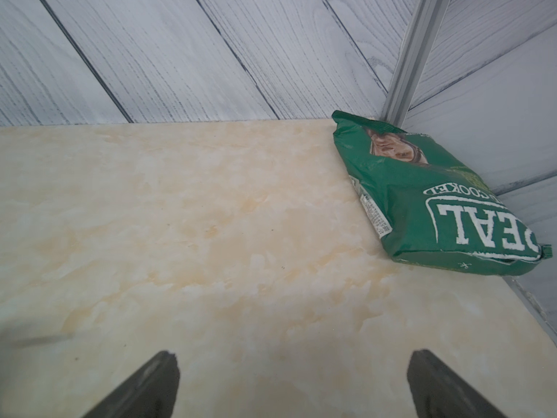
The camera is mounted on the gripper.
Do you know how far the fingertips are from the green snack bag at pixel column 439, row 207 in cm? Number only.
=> 17.2
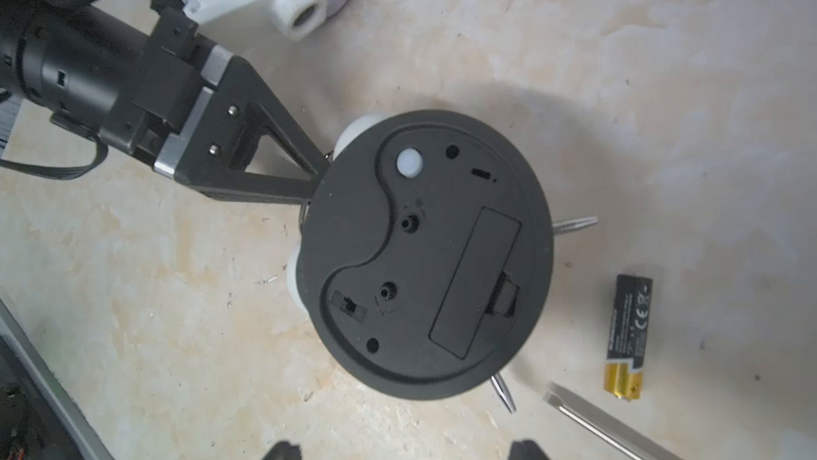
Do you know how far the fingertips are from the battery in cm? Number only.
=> 11.4
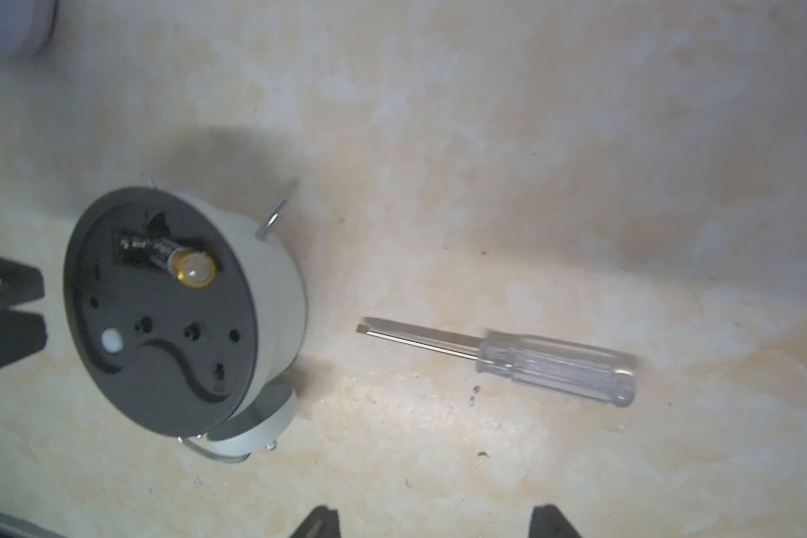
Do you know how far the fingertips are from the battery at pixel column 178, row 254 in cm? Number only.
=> 14.8
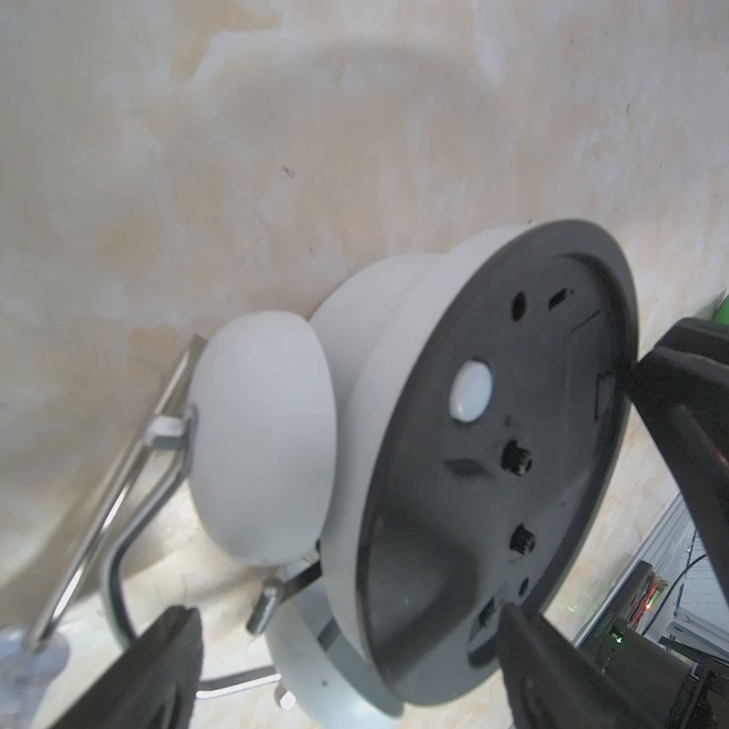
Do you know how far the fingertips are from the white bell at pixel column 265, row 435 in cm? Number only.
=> 5.0
